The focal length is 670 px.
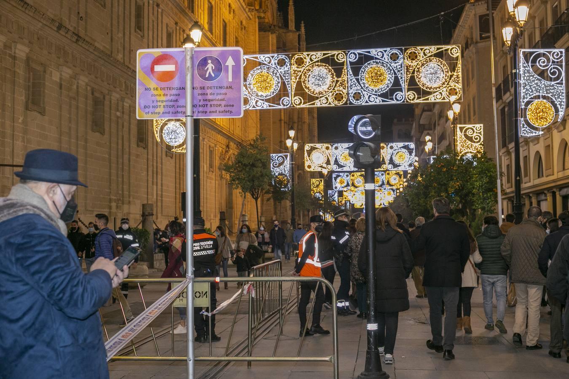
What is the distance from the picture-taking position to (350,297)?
47.5ft

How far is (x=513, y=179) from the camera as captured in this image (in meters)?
44.4

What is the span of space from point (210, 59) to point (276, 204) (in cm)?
6155

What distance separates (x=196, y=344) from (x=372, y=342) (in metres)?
3.33

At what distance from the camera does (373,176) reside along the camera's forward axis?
7.87m

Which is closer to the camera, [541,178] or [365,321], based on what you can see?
[365,321]

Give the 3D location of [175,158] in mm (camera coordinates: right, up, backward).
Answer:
(-5848, 1647, -36000)

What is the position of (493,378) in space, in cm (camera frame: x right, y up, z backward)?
(233, -211, -745)

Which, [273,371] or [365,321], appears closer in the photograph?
[273,371]

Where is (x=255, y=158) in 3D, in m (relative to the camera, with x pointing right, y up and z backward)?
(-1.70, 1.82, -38.81)

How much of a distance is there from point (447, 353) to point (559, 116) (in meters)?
10.9

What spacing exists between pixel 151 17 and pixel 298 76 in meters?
14.0

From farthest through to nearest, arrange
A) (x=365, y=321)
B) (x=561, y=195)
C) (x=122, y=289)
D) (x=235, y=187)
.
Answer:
1. (x=235, y=187)
2. (x=561, y=195)
3. (x=122, y=289)
4. (x=365, y=321)

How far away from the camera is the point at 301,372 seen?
7891 mm

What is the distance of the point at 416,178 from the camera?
39.9m

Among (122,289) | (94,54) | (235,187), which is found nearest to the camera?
(122,289)

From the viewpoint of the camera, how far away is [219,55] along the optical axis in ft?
18.6

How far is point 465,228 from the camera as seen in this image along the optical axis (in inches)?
357

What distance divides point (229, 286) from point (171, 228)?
27.9 ft

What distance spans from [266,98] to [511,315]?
11557 mm

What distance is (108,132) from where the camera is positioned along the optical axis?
26.5 m

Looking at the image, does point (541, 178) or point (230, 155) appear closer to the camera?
point (541, 178)

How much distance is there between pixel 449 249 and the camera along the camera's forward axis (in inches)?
338
